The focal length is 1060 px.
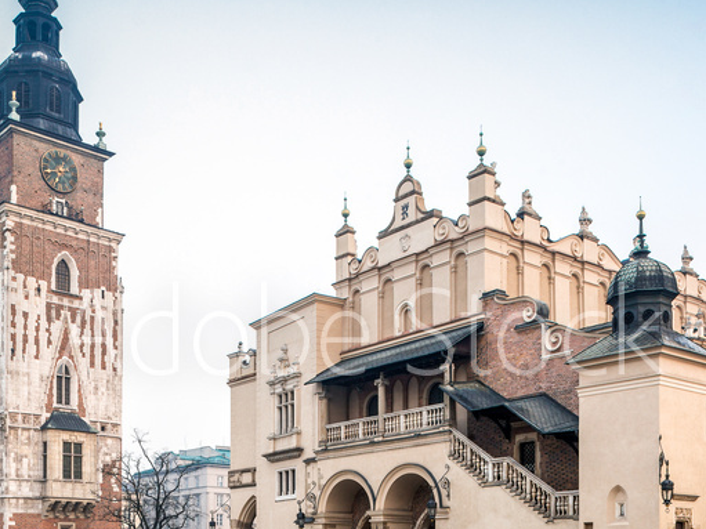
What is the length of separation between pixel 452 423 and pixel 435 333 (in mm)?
4765

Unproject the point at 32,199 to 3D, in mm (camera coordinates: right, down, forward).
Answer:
(-20215, -4132, 65519)

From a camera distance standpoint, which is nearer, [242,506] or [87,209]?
[242,506]

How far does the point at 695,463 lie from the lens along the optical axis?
31943mm

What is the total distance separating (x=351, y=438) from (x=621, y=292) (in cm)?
1280

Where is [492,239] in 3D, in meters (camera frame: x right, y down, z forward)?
(5.25, -0.92, 41.10)

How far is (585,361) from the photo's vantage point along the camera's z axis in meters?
32.8

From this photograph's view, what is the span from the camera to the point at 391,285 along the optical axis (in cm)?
4538

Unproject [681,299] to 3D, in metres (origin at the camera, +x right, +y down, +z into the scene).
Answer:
(15.15, 1.66, 50.82)

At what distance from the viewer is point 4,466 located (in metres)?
60.7

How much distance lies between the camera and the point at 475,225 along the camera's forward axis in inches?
1624

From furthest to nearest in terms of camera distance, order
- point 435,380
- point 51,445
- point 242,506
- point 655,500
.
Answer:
point 51,445
point 242,506
point 435,380
point 655,500

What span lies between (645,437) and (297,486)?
18129mm

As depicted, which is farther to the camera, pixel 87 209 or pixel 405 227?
pixel 87 209

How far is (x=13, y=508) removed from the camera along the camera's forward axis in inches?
2372

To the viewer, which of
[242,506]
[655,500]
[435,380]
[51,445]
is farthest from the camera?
[51,445]

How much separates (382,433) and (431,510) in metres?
3.41

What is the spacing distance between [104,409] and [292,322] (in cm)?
2456

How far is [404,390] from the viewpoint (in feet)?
142

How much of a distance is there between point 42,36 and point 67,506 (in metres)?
31.3

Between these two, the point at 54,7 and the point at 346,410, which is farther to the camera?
the point at 54,7

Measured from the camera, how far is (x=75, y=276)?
6698 cm

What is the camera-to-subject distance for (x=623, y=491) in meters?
31.2
